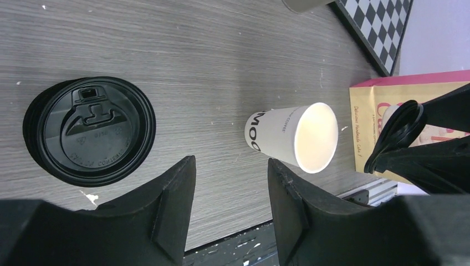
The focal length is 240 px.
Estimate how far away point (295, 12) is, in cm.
41.0
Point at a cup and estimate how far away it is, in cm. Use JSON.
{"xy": [289, 133], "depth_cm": 28.1}
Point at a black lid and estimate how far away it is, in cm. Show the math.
Position in the image: (88, 124)
Opposite edges: (89, 77), (89, 186)
Apparent span = 186 - 77 = 109 px
Actual span ≈ 8.9 cm
Distance = focal length · actual span / apparent span = 240 · 8.9 / 109 = 19.6 cm
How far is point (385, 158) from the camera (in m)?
0.233
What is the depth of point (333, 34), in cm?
48.1
